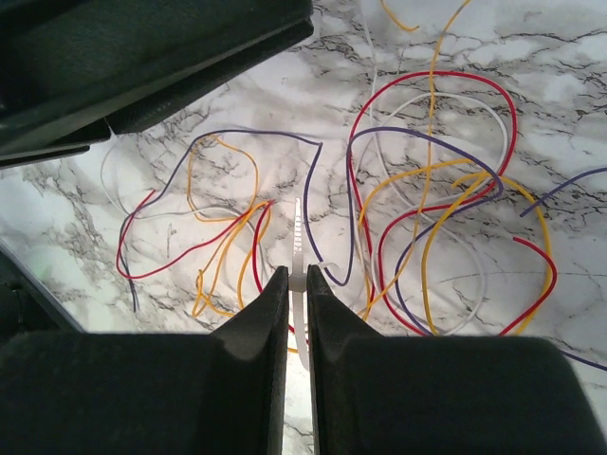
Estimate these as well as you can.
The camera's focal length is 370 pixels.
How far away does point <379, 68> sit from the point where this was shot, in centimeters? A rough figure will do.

Its depth is about 25 cm.

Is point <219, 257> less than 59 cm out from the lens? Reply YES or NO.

YES

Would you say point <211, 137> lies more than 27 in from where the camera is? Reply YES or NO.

NO

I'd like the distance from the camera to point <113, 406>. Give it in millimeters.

Estimated at 29 mm.

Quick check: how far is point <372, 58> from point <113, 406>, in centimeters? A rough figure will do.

My estimate is 26 cm.

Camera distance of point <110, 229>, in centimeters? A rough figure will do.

I'd say 34 cm.

